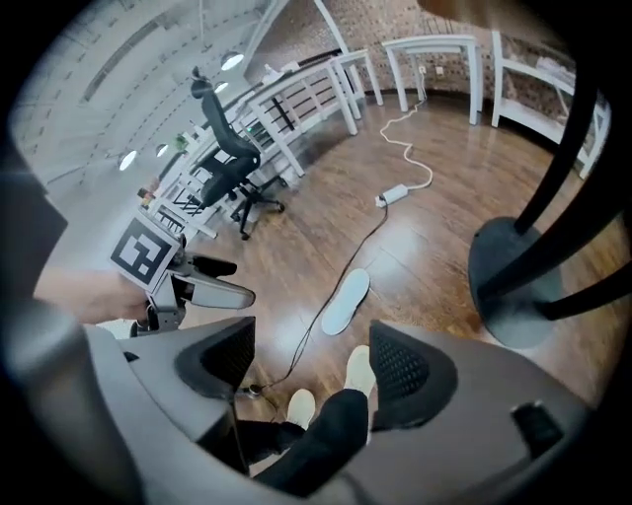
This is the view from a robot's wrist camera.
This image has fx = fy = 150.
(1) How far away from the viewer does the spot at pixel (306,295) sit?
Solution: The camera is 82.5 cm from the spot at pixel (306,295).
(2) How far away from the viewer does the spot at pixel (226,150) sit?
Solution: The camera is 102.3 cm from the spot at pixel (226,150).
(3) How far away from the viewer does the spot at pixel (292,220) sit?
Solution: The camera is 119.6 cm from the spot at pixel (292,220).
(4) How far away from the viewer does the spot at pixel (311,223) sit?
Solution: The camera is 107.3 cm from the spot at pixel (311,223).
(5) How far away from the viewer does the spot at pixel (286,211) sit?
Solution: The camera is 129.4 cm from the spot at pixel (286,211).
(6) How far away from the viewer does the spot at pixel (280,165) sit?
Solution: The camera is 194.6 cm from the spot at pixel (280,165).
